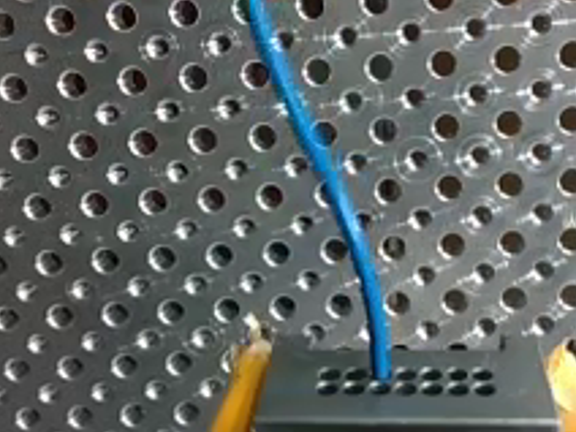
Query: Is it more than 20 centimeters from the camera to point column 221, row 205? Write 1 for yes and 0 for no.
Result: 1
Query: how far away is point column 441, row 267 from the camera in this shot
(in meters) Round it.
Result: 0.27 meters
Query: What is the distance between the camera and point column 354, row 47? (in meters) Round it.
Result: 0.26 meters
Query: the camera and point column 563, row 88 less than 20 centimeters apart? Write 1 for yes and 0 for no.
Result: 0
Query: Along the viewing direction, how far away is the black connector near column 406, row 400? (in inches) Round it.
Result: 4 inches
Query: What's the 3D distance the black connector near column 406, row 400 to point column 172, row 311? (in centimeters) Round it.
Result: 20 centimeters
